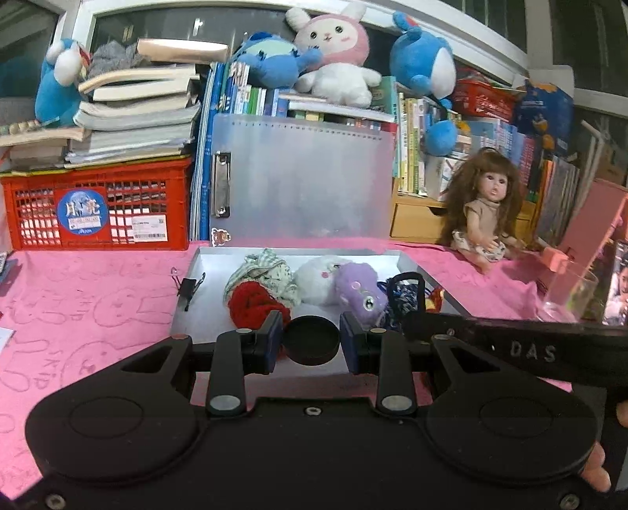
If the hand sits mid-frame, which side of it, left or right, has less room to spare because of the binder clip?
left
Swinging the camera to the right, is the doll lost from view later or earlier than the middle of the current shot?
later
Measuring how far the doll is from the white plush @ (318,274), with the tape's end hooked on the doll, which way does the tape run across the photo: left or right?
left
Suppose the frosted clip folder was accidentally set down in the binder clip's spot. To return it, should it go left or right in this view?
right
